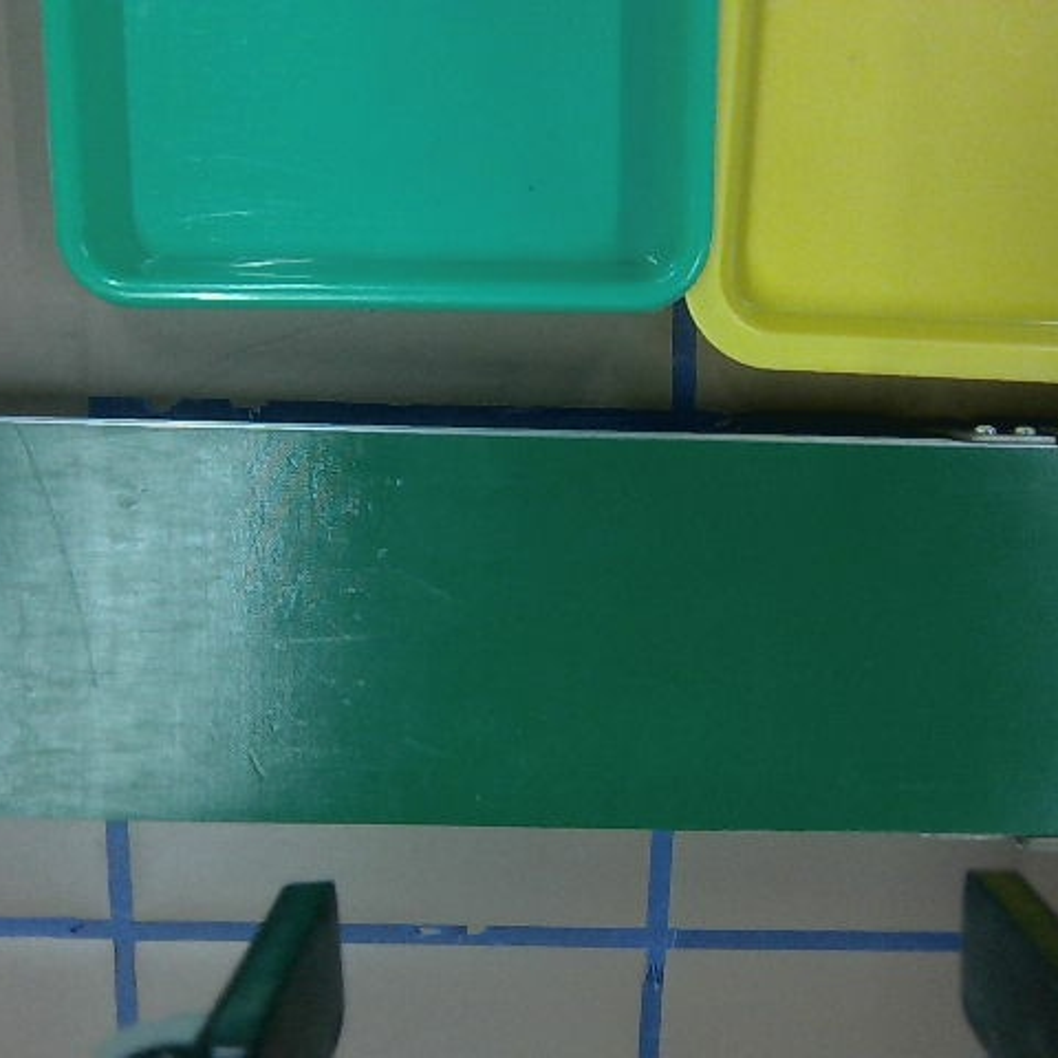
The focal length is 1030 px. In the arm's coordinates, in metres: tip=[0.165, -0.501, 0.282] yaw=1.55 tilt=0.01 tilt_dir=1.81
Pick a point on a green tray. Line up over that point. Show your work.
Green tray: pixel (267, 153)
Spot straight below the gripper: (595, 624)
Offset right in the picture ≈ -0.123 m
Offset up in the picture ≈ 0.182 m
Picture right, in the arm's axes = (cos(yaw), sin(yaw)) = (cos(1.55), sin(1.55)) = (0.021, 1.000)
Picture up, in the arm's axes = (-sin(yaw), cos(yaw)) = (-1.000, 0.021)
Move = offset right · picture right + offset up · picture up = -0.123 · (0.021, 1.000) + 0.182 · (-1.000, 0.021) = (-0.185, -0.119) m
Target = tip + move = (0.165, -0.501) + (-0.185, -0.119) = (-0.020, -0.620) m
Length of the move = √((-0.185)² + (-0.119)²) = 0.220 m
Lined up before moving (within 0.02 m)? 0.220 ≥ 0.02, so no
